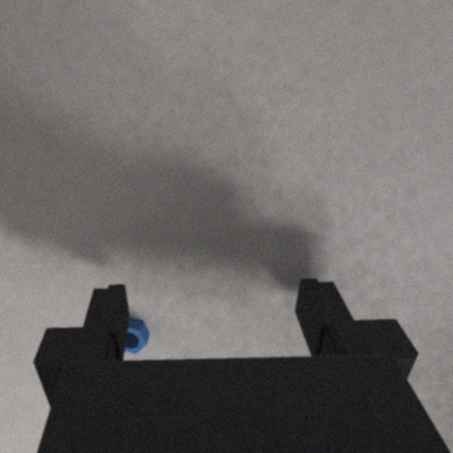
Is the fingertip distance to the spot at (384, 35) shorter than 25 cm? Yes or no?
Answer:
yes
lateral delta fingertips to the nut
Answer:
3.3 cm left
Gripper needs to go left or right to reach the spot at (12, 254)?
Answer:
left
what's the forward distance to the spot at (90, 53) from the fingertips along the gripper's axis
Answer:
3.6 cm
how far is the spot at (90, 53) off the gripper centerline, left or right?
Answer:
4.9 cm left
